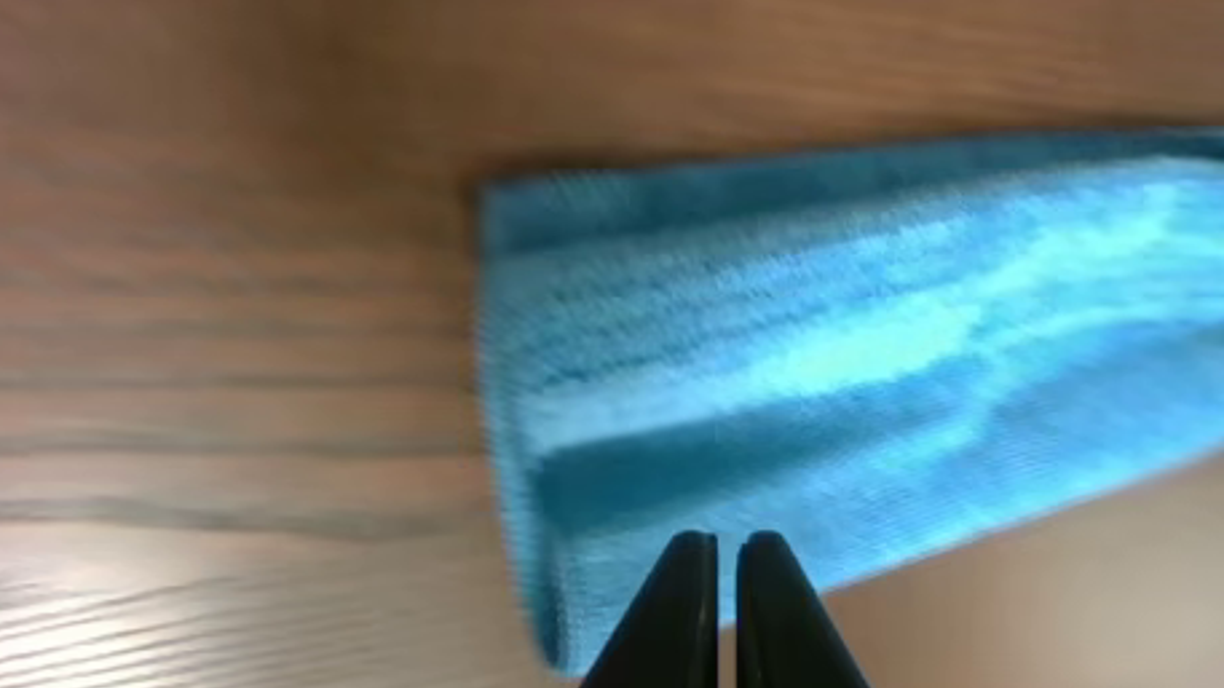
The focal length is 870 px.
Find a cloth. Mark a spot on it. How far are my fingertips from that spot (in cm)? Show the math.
Where the fingertips would meet: pixel (713, 573), depth ≈ 9.5 cm
Cloth: pixel (861, 349), depth ≈ 23.5 cm
Ahead = object depth − fingertip depth = 23.5 − 9.5 = 14.0 cm
Right of the fingertips ≈ 3.8 cm
Down from the fingertips ≈ -1.1 cm
Distance = √(ahead² + right² + down²) = √(14.0² + 3.8² + (-1.1)²) = 14.5 cm
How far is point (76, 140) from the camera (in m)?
0.172
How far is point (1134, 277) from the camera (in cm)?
28.5
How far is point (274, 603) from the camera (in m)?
0.196
